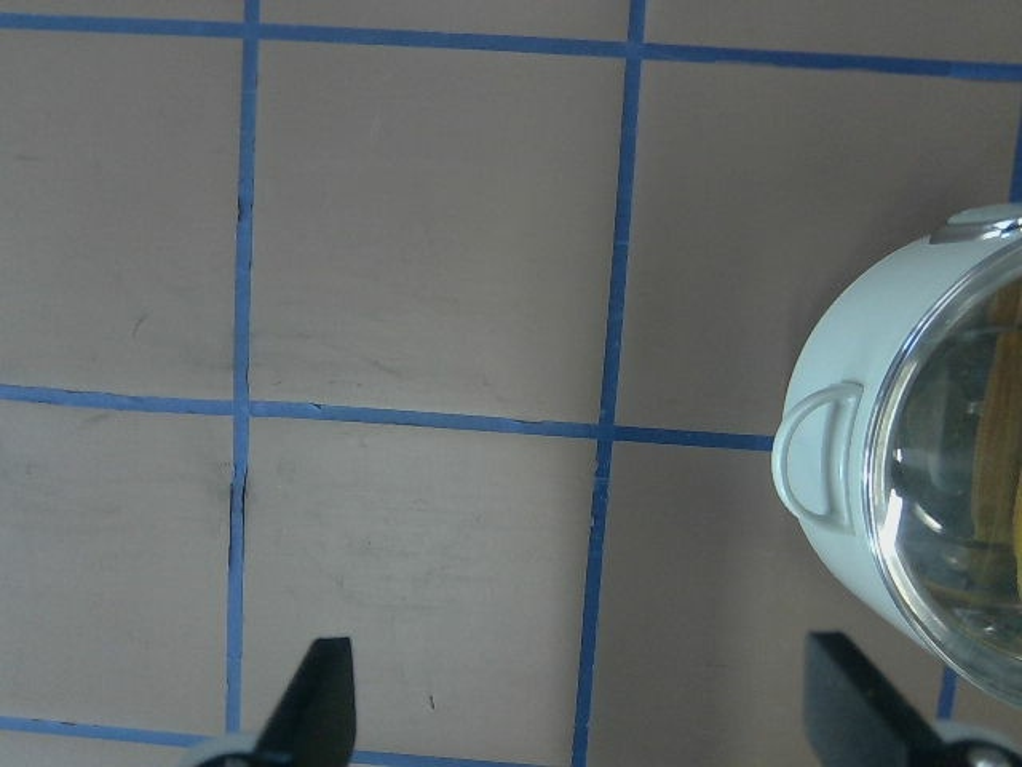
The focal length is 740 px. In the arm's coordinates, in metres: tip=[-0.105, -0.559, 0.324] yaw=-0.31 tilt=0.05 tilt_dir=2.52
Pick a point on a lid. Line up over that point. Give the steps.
Lid: at (942, 475)
Spot straight below the gripper: (558, 429)
Gap right in the picture ~ 0.231 m
Gap up in the picture ~ -0.023 m
Picture right, in the arm's axes = (cos(yaw), sin(yaw)) = (cos(-0.31), sin(-0.31)) = (0.952, -0.305)
Picture up, in the arm's axes = (-sin(yaw), cos(yaw)) = (0.305, 0.952)
Move = gap right * picture right + gap up * picture up = 0.231 * (0.952, -0.305) + (-0.023) * (0.305, 0.952) = (0.213, -0.092) m
Goal = tip + move = (-0.105, -0.559) + (0.213, -0.092) = (0.108, -0.651) m
Distance to move = sqrt(0.213**2 + (-0.092)**2) = 0.232 m
Lined up already (within 0.02 m)? 0.232 >= 0.02, so no
